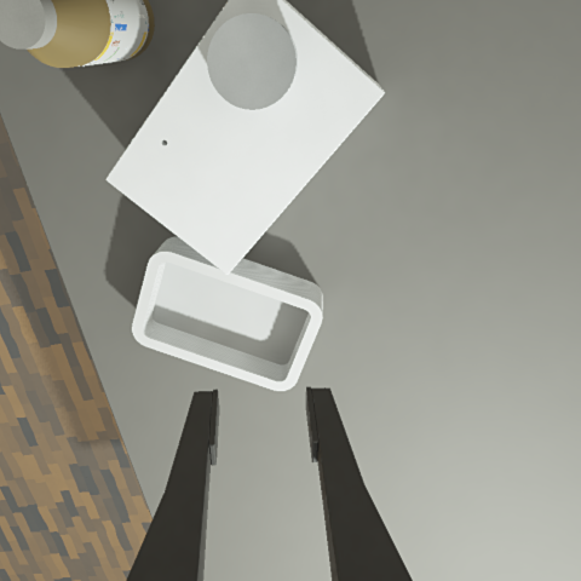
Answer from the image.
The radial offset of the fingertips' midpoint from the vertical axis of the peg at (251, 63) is 9 cm.
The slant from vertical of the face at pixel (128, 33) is 0°.
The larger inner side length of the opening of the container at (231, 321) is 13 cm.
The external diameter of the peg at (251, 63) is 5 cm.
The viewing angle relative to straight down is 24°.
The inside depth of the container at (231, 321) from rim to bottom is 3 cm.
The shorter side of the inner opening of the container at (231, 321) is 7 cm.
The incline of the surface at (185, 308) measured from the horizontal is 0°.
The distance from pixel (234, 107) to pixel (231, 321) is 19 cm.
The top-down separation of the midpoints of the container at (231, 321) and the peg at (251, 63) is 20 cm.
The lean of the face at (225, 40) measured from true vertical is 90°.
